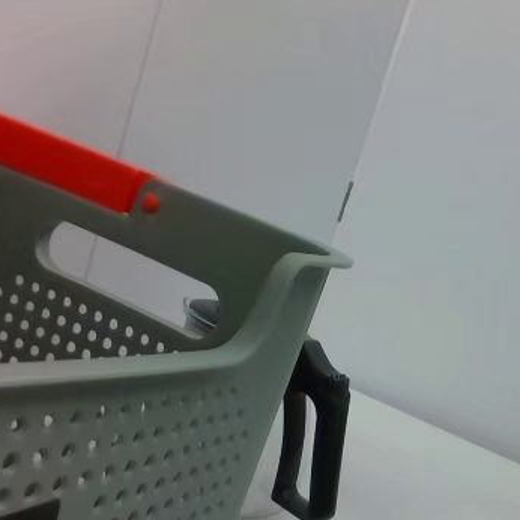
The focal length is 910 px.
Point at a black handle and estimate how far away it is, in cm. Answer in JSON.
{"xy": [319, 382], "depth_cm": 53.4}
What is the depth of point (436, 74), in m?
0.937
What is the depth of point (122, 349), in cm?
44.7
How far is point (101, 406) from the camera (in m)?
0.260
